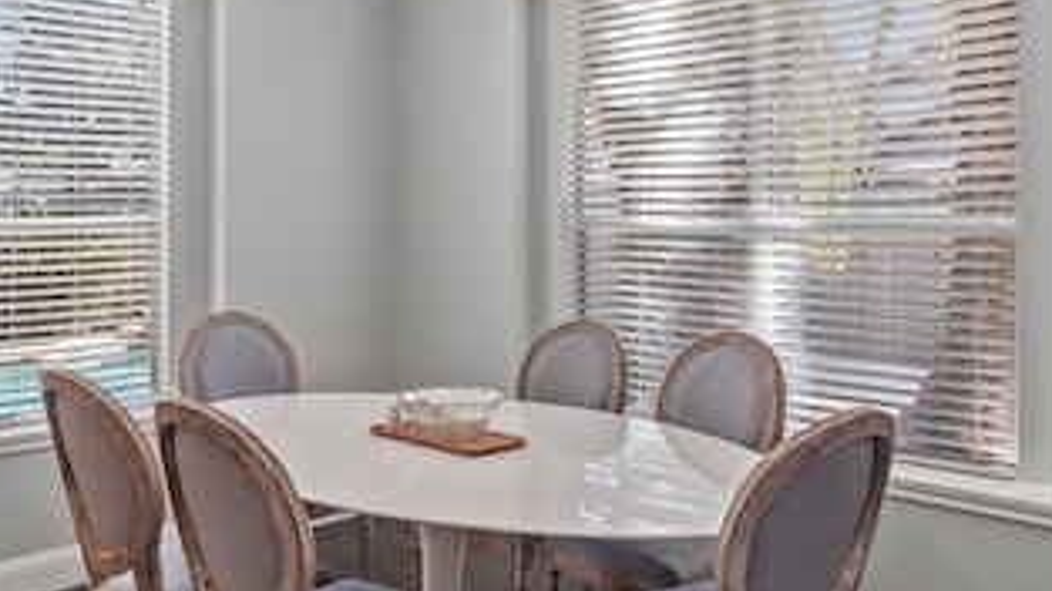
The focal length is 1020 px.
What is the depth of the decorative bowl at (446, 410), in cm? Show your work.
Edge pixels: (392, 414), (494, 414)
True size ≈ 27.1 cm
Size in the image = 494 - 392 = 102 px
Depth = focal length * true size / size in the image = 1020 * 27.1 / 102 = 271.0 cm
